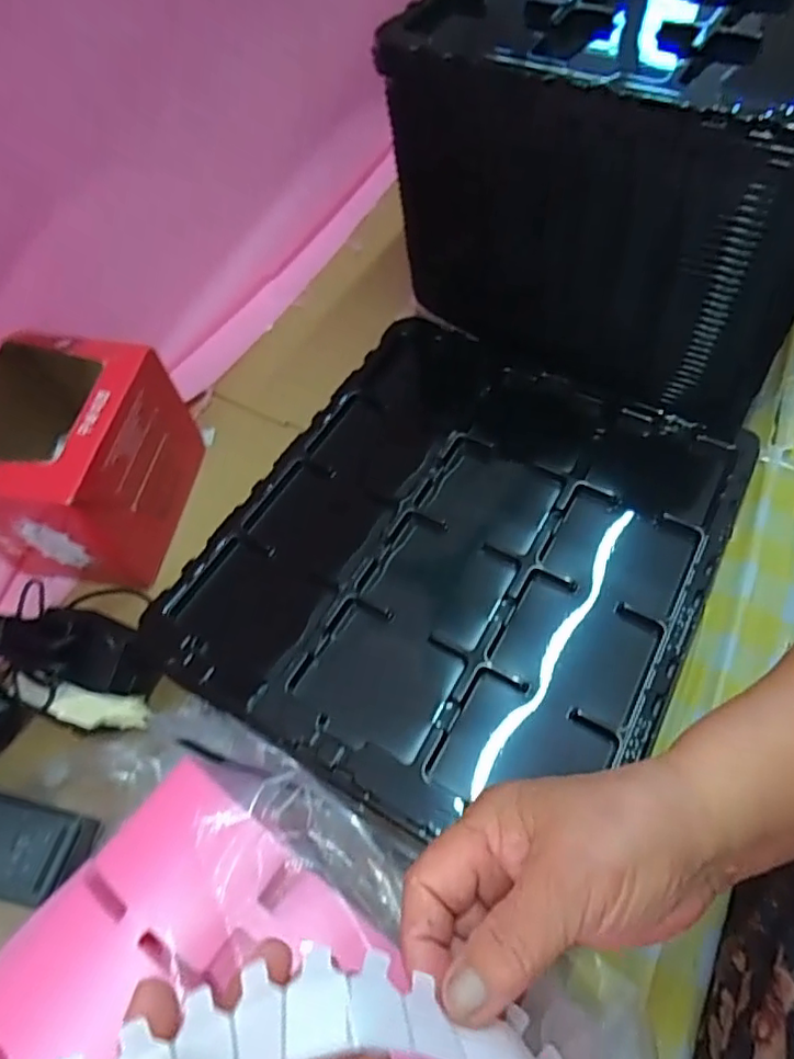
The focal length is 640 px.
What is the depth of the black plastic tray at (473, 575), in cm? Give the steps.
Edges: (181, 570), (653, 742)
True size ≈ 39.4 cm
Size in pixels = √((653 − 181)² + (742 − 570)²) = 502 px
Depth = focal length × true size / size in pixels = 640 × 39.4 / 502 = 50.2 cm
